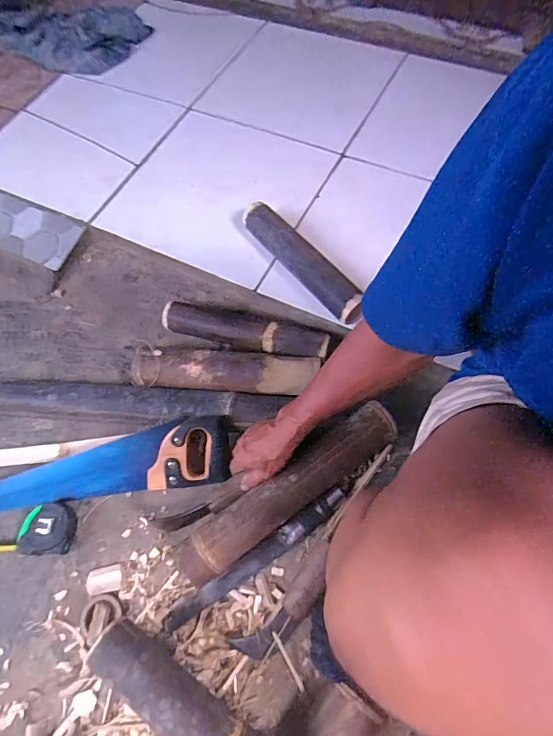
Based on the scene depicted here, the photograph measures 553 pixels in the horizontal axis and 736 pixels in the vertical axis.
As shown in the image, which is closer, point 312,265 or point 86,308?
point 312,265

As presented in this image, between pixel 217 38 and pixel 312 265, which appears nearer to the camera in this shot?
pixel 312 265

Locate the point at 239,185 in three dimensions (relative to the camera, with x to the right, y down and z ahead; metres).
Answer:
(-0.082, -0.403, 0.947)

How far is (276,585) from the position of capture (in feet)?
1.994

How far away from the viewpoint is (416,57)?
1.059 meters

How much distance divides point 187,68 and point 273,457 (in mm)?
1025

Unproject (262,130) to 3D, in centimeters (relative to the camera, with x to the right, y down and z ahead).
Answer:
(-3.4, -55.2, 100.7)

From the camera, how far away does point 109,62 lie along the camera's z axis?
1113 millimetres

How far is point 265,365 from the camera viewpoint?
688mm

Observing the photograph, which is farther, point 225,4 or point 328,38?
point 225,4

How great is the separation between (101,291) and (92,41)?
0.698 metres

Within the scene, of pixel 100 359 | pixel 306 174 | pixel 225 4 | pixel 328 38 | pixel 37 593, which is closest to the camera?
pixel 37 593

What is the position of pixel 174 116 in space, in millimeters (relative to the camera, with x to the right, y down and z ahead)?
(-240, -592, 1019)

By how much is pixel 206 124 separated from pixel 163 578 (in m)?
0.967

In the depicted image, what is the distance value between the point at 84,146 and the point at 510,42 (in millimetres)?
1007

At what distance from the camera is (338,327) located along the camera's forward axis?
0.740 m

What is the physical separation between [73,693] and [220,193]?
0.938 metres

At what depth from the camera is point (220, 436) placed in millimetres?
660

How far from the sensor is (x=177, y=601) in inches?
23.71

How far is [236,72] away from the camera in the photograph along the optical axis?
3.704 ft

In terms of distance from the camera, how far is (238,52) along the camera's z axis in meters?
1.153

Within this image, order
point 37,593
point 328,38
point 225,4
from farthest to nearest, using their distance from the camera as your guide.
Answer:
1. point 225,4
2. point 328,38
3. point 37,593

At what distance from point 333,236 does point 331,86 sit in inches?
19.54
